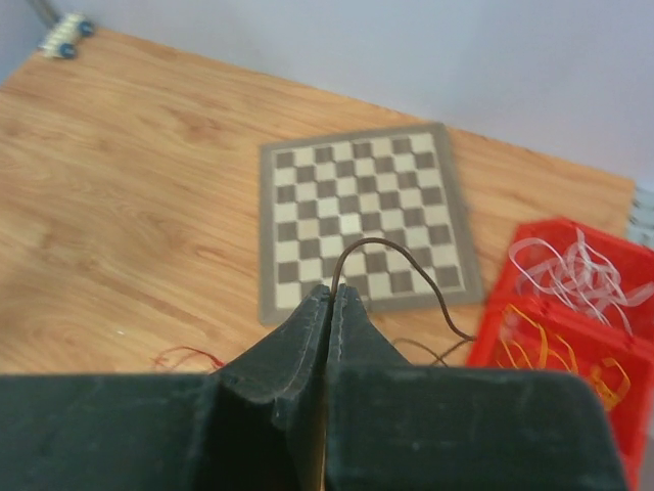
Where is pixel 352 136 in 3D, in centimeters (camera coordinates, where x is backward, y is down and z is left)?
(-67.6, -16.8, -3.9)

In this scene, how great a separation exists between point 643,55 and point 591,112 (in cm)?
9.6

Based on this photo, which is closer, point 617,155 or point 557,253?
point 557,253

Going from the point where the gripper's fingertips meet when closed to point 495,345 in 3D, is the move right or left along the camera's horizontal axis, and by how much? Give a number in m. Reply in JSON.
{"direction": "right", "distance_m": 0.195}

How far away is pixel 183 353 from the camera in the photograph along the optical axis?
23.05 inches

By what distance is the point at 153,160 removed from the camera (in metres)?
0.73

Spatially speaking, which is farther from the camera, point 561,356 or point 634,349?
point 561,356

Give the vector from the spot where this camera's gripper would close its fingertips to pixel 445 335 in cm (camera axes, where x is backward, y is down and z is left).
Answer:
(-40.5, 9.7, -15.0)

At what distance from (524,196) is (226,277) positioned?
0.44 meters

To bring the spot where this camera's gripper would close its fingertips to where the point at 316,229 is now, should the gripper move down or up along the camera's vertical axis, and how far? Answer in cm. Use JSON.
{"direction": "up", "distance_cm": 3.9}

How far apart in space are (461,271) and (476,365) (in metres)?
0.12

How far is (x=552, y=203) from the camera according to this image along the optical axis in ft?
2.02

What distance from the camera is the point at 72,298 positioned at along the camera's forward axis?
2.099ft

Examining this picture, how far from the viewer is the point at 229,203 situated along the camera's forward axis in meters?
0.68

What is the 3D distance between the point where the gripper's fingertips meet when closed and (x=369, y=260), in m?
0.44

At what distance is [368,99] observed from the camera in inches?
28.61

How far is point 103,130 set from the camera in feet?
2.54

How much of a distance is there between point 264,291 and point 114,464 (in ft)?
1.83

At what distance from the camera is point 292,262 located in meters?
0.60

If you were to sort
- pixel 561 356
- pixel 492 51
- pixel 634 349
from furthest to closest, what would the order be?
pixel 492 51 > pixel 561 356 > pixel 634 349

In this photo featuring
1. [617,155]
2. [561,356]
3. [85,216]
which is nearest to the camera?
[561,356]

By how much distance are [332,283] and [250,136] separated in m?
0.32

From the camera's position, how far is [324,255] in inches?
23.44

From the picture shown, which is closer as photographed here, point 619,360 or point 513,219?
point 619,360

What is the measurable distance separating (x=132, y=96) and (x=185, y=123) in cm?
13.1

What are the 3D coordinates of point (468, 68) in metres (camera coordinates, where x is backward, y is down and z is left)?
(-0.582, -0.240, -0.192)

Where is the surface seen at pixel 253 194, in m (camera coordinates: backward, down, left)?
(-0.680, -0.078, 0.112)
